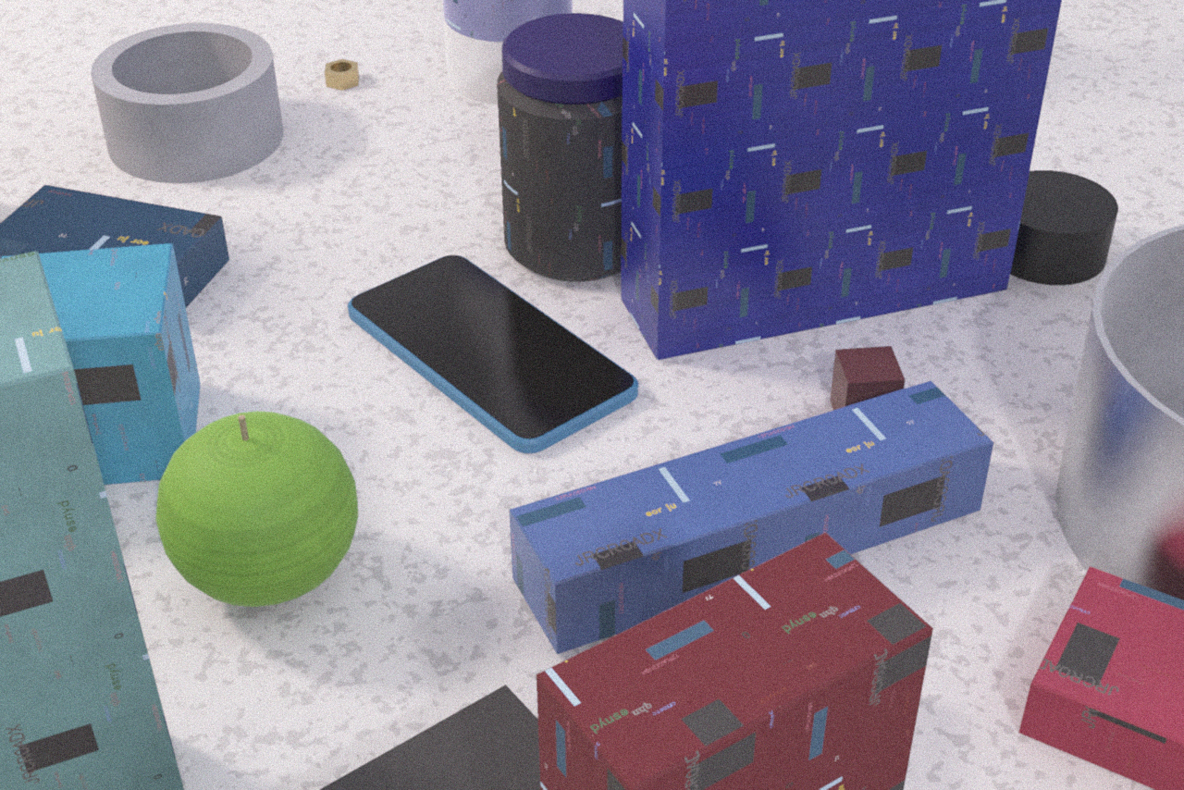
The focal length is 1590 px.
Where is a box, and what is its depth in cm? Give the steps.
Position in the image: (744, 510)
Endpoints: (518, 586), (980, 429)
Apparent size = √((980 - 518)² + (586 - 429)²) = 488 px
Actual size ≈ 19.5 cm
Distance = focal length × actual size / apparent size = 1590 × 19.5 / 488 = 63.5 cm
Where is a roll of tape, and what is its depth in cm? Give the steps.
Position in the image: (190, 121)
Endpoints: (100, 115), (277, 90)
Apparent size = √((277 - 100)² + (115 - 90)²) = 179 px
Actual size ≈ 9.5 cm
Distance = focal length × actual size / apparent size = 1590 × 9.5 / 179 = 84.4 cm
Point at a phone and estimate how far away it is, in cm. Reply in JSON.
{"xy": [493, 352], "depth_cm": 73.0}
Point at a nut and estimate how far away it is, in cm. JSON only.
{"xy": [341, 74], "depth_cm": 94.3}
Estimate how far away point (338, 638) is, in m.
0.60
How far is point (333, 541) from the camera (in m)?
0.59
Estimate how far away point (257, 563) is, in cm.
57.6
